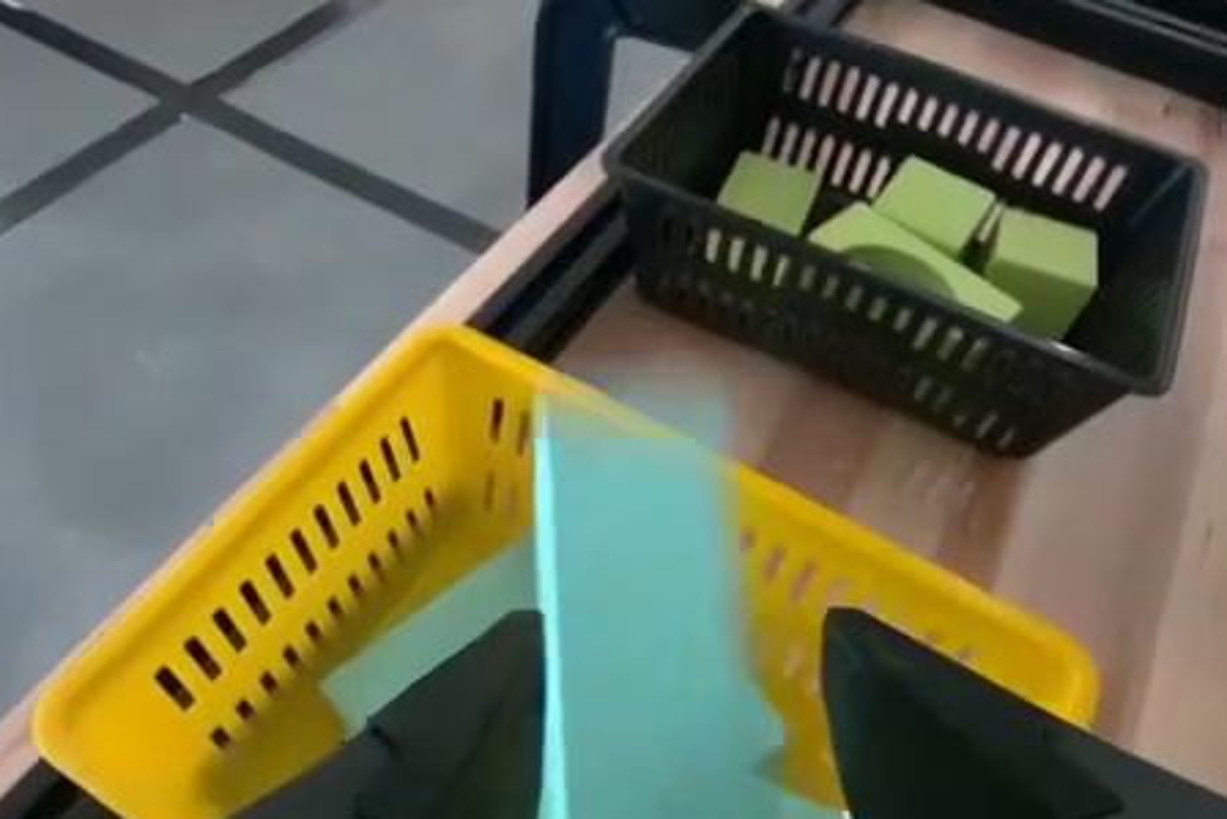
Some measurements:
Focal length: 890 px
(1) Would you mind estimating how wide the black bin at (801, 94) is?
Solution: ~6.1 inches
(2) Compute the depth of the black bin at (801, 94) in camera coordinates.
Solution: ~12.1 inches
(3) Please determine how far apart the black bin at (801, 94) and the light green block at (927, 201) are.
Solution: ~2.6 inches
